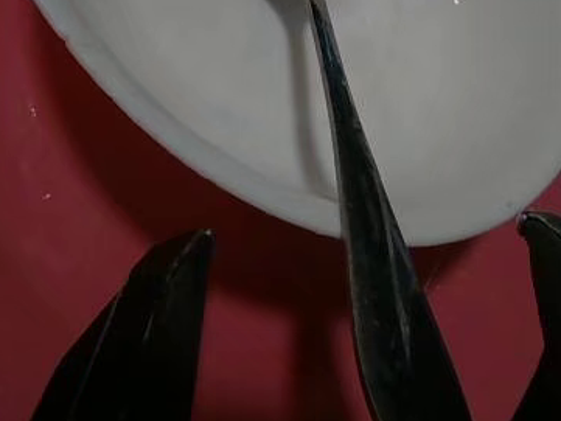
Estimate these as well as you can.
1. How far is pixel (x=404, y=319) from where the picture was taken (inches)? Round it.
The z-distance from the camera to pixel (x=404, y=319) is 4 inches.
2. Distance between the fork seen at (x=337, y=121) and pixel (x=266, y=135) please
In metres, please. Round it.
Going straight from the fork seen at (x=337, y=121) to pixel (x=266, y=135) covers 0.04 metres.
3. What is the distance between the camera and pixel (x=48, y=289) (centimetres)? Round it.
The range from the camera to pixel (x=48, y=289) is 13 centimetres.
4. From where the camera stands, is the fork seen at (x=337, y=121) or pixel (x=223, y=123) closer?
In the depth comparison of the fork seen at (x=337, y=121) and pixel (x=223, y=123), the closer one is the fork seen at (x=337, y=121).
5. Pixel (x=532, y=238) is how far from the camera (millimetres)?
The range from the camera to pixel (x=532, y=238) is 101 millimetres.
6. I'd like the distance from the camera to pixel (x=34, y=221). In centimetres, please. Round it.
The estimated depth of pixel (x=34, y=221) from the camera is 14 centimetres.
